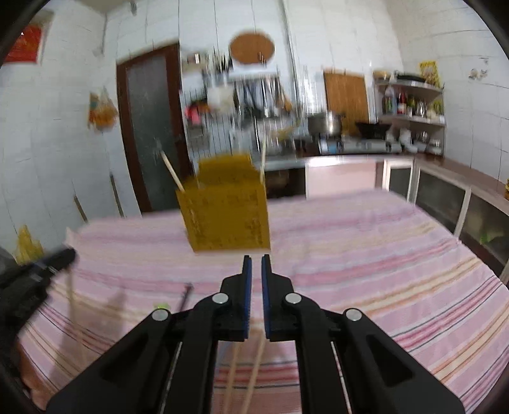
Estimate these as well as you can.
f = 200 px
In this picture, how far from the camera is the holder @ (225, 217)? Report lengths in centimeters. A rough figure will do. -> 33 cm
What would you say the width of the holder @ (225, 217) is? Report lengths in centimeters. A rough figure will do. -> 15 cm
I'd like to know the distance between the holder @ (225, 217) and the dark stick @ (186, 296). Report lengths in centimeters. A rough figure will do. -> 15 cm
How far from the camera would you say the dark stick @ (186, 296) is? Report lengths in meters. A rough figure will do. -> 0.26 m
